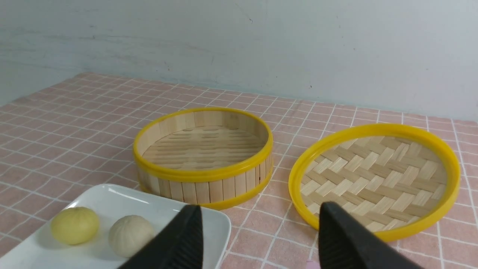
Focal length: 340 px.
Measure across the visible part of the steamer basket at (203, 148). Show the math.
Physical size ≈ 20.6 cm
Edge pixels: (134, 158), (272, 158)
Size in pixels = 272 − 134 = 138 px
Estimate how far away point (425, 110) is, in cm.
74.7
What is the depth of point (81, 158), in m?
0.62
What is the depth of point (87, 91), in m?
0.93
